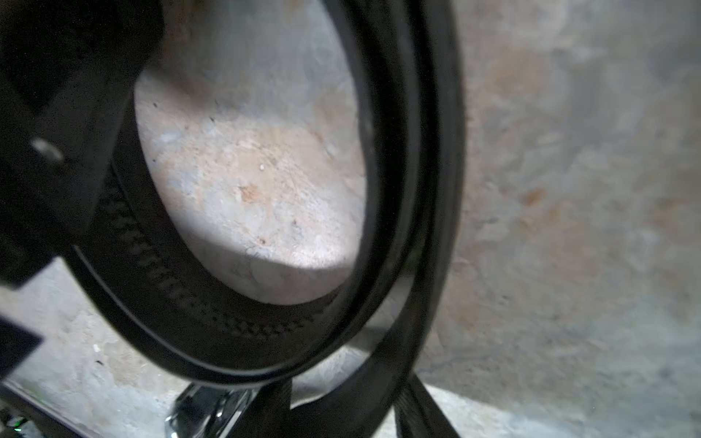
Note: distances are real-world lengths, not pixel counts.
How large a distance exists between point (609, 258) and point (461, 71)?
0.063 m

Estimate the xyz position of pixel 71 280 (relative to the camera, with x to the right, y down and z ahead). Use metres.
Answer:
(-0.198, 0.034, 0.180)

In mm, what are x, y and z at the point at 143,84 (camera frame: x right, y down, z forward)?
(-81, -56, 101)

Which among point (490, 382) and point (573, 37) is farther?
point (490, 382)

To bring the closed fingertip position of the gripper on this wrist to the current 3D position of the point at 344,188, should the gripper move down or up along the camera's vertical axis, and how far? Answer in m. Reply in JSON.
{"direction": "up", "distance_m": 0.064}

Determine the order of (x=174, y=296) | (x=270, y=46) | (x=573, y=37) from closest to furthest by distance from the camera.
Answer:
(x=573, y=37)
(x=270, y=46)
(x=174, y=296)

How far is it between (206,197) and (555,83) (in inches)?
4.91

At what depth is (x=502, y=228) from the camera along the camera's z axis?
7.4cm

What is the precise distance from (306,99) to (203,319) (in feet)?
0.314

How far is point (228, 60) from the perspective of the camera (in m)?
0.086

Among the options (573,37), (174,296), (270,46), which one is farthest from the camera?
(174,296)

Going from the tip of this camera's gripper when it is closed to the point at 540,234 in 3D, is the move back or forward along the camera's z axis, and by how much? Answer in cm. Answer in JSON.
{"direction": "back", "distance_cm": 2.3}

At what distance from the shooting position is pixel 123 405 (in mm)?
215

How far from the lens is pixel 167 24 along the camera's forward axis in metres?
0.088

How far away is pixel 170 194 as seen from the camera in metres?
0.116

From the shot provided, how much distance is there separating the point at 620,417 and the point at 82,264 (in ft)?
0.692

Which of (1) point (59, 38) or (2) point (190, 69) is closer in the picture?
(1) point (59, 38)

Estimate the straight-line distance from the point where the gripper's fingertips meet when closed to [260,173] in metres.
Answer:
0.079

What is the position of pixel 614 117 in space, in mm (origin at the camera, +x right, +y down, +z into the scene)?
(66, -25, 59)

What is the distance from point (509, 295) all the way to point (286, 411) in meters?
0.083

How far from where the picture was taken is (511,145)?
0.221 ft

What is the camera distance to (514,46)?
0.201ft

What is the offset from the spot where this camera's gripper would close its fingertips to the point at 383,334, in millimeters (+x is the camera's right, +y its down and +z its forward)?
(16, -12, 3)

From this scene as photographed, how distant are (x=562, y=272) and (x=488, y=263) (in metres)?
0.019

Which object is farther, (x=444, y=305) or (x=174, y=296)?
(x=174, y=296)

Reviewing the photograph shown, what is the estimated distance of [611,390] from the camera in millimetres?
78

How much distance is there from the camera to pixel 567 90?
60mm
